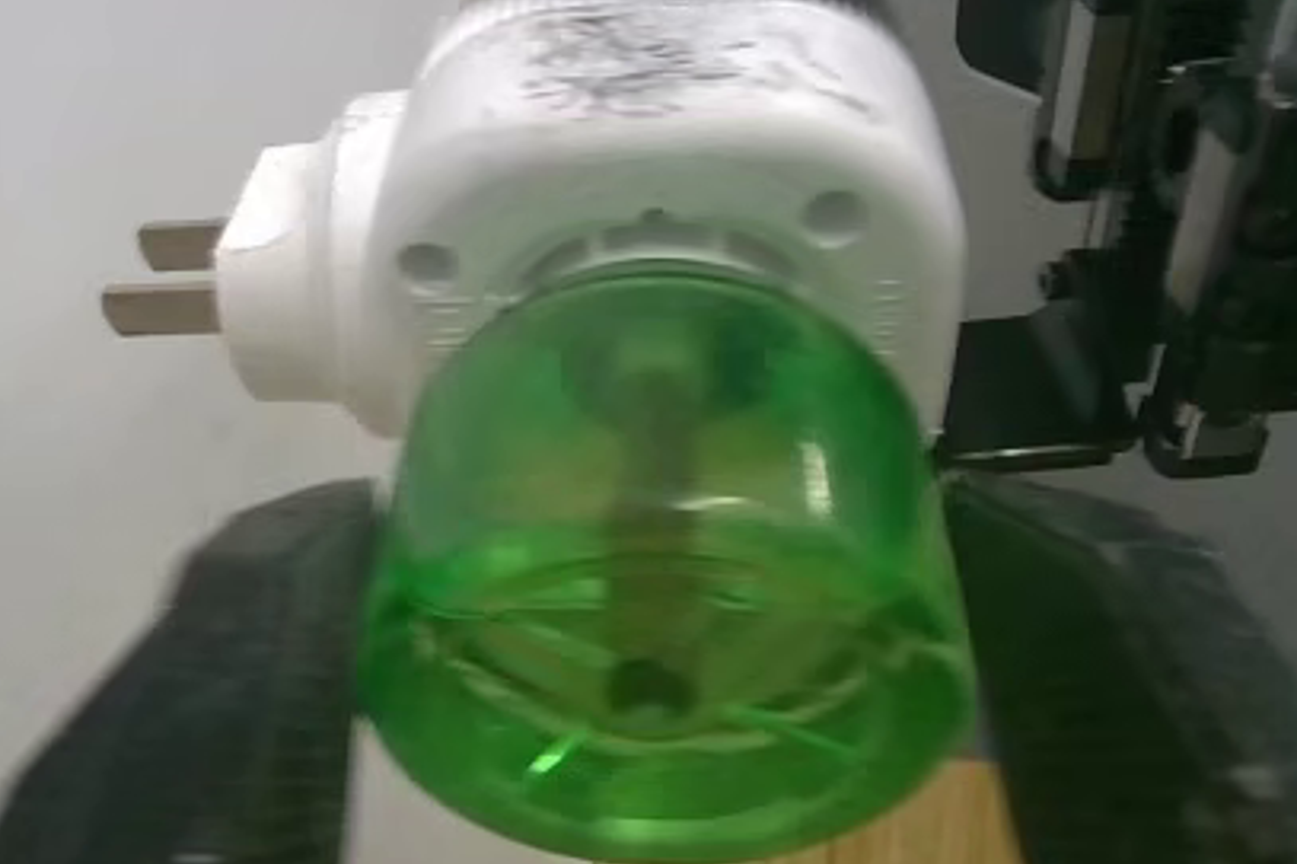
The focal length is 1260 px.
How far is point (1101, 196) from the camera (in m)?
0.137
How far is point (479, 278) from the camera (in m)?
0.102
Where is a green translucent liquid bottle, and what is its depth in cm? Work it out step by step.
Pixel: (664, 639)
Edge pixels: (667, 269), (667, 862)
Span in pixels = 862 - 269 = 593 px
Actual span ~ 4.5 cm
Depth = focal length * actual span / span in pixels = 1260 * 4.5 / 593 = 9.6 cm
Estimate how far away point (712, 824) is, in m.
0.095
